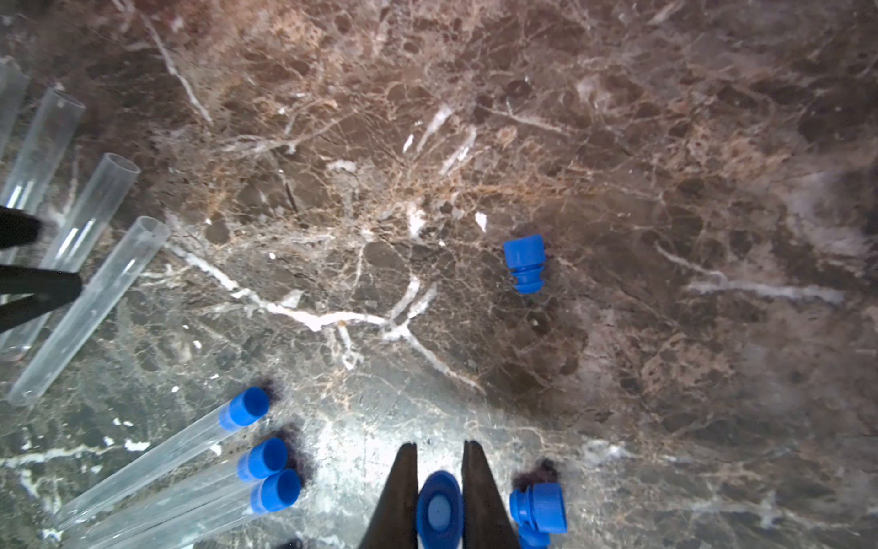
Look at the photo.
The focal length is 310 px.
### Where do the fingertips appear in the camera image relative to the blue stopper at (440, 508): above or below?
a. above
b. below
a

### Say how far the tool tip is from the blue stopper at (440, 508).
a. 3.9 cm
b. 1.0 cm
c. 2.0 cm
c

